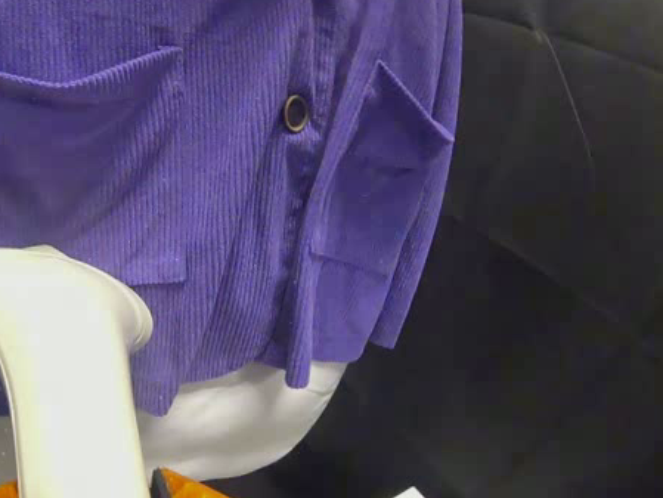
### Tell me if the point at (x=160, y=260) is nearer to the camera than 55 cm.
yes

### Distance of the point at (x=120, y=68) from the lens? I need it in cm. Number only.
19.7

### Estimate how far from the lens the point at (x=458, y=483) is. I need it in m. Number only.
0.763

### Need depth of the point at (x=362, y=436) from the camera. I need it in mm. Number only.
901

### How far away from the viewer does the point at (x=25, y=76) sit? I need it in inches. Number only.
6.9

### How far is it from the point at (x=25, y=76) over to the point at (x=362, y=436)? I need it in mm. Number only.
909

